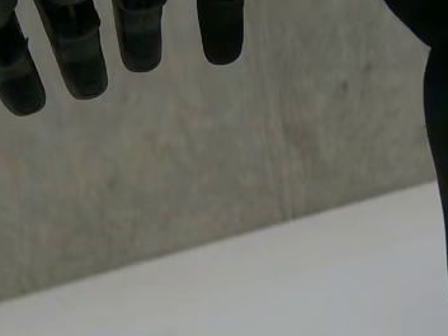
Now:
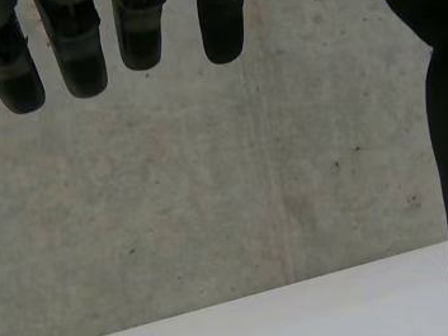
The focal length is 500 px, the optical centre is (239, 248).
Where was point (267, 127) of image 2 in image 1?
[266, 39]
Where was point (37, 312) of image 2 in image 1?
[2, 255]
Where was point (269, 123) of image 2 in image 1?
[270, 34]
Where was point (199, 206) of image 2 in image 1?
[188, 132]
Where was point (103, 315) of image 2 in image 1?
[79, 257]
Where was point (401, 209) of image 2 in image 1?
[411, 140]
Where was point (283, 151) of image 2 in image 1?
[284, 69]
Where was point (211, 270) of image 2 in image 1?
[200, 207]
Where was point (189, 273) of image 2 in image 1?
[176, 209]
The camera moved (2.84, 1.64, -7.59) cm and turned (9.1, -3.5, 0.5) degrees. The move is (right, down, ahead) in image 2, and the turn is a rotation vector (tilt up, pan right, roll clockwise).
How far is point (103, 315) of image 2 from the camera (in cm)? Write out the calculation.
Same point in image 1: (79, 257)
Lens distortion: small
Without the rotation = (79, 257) rotated by (-9.1, 3.5, -0.5) degrees = (110, 338)
Disparity in y = 338 − 315 = 23 px
Pixels from centre = 338 − 248 = 90 px
Depth = (focal length × move down − pixels from centre × move ahead) ÷ disparity = (500 × 1.64 − 90 × (-7.59)) ÷ 23 = (820 − (-683.1)) ÷ 23 = 1503.1 ÷ 23 = 65.4 cm
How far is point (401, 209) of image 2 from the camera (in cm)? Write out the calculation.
Same point in image 1: (411, 140)
Lens distortion: small
Without the rotation = (411, 140) rotated by (-9.1, 3.5, -0.5) degrees = (441, 218)
Disparity in x = 441 − 401 = 40 px
Pixels from centre = 441 − 239 = 202 px
Depth = (focal length × move right − pixels from centre × move ahead) ÷ disparity = (500 × 2.84 − 202 × (-7.59)) ÷ 40 = (1420 − (-1533.18)) ÷ 40 = 2953.18 ÷ 40 = 73.8 cm
